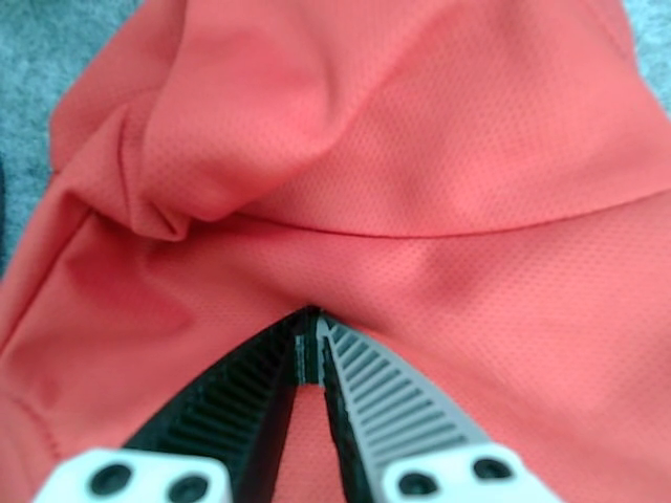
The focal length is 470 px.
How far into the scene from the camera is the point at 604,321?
0.120m

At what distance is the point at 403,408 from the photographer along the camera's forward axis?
0.292 ft

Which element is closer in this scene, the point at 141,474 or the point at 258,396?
the point at 141,474

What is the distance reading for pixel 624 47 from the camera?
11.5 cm

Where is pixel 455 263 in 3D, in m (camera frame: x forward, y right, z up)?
(0.118, 0.030, -0.003)

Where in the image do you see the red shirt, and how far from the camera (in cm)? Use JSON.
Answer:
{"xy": [420, 158], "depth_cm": 11.5}

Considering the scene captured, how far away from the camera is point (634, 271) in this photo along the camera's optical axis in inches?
4.65

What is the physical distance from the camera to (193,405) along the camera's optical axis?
89 millimetres

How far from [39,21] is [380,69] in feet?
0.299

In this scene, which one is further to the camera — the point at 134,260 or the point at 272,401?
the point at 134,260

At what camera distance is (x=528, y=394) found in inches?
4.76

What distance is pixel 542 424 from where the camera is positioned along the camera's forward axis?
0.123 m

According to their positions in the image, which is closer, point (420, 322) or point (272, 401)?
point (272, 401)

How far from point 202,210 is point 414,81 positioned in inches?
2.35

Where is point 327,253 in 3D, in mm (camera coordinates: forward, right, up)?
(118, -2, 0)

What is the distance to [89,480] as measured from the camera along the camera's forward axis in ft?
0.231

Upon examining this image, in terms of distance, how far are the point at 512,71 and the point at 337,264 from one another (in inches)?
2.43
